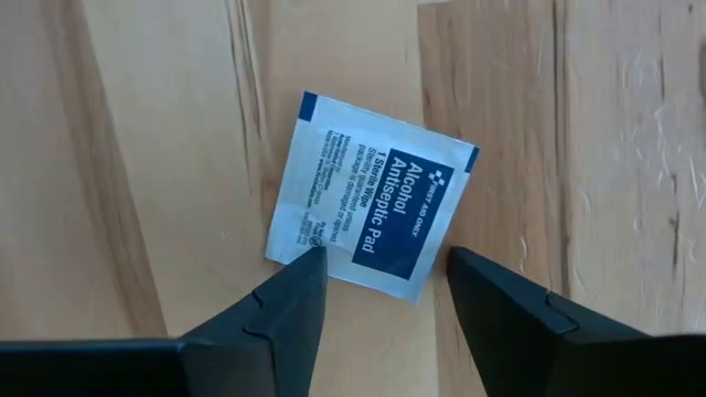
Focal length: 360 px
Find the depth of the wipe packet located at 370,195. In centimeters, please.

about 9.3 cm

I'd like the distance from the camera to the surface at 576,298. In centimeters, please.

about 10.7 cm

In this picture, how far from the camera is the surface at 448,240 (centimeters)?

about 10.1 cm

